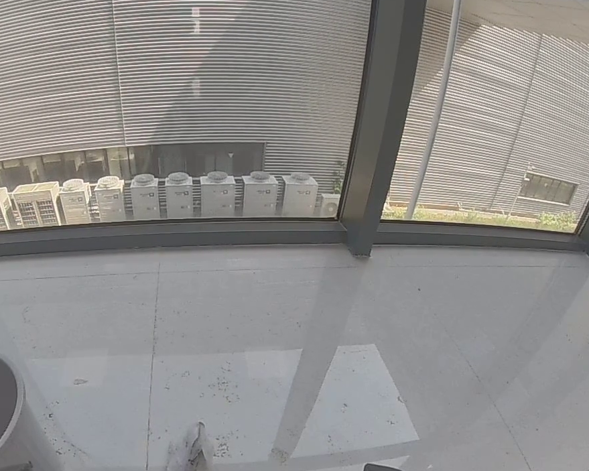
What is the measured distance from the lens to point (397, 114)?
100.5 cm

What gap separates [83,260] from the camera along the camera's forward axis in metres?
0.960

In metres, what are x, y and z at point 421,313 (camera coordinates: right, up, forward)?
(0.379, -0.214, 1.011)

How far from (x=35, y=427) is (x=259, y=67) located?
3.425ft

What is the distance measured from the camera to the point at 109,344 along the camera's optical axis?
707mm

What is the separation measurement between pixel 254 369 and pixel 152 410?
0.243 metres

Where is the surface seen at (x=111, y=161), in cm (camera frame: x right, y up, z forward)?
(-55.4, 25.2, 98.8)

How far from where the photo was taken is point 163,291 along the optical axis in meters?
0.899

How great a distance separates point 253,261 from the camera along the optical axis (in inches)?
42.94

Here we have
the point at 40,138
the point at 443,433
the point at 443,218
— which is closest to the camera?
the point at 443,433

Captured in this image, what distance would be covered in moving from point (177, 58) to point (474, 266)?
1.232 m

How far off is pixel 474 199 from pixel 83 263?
1.525 metres

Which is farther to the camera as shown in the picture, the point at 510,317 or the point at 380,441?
the point at 510,317

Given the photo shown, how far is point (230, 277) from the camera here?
39.49 inches

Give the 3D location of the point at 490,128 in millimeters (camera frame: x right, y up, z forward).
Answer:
(770, 427, 1326)

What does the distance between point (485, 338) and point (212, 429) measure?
81.4cm

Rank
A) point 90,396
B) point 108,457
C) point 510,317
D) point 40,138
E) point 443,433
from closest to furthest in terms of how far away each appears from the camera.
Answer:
point 108,457, point 90,396, point 443,433, point 40,138, point 510,317

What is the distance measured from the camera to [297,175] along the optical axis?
47.31 inches

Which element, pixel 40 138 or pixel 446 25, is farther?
pixel 446 25

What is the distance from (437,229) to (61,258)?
4.553 ft

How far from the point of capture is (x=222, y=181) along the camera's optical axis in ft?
3.713

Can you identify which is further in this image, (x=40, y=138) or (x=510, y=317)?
(x=510, y=317)

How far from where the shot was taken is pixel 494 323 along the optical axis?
1.036 meters
